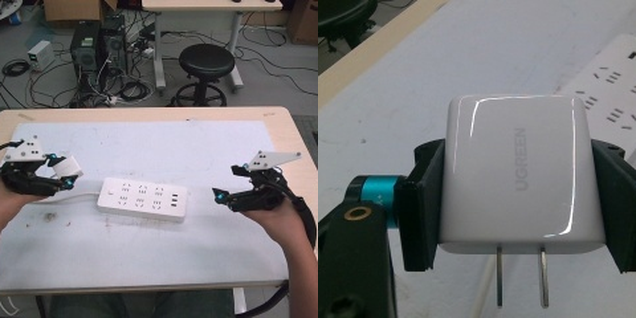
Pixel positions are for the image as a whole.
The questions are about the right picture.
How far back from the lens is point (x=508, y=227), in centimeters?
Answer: 8.8 centimeters.
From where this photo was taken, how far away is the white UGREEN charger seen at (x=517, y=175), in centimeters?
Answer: 9.4 centimeters.
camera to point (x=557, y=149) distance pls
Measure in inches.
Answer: 3.8 inches.
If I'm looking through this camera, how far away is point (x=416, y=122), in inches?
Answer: 12.5 inches.
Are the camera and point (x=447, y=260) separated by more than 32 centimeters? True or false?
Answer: False.
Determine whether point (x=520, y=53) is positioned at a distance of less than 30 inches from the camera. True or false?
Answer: True.
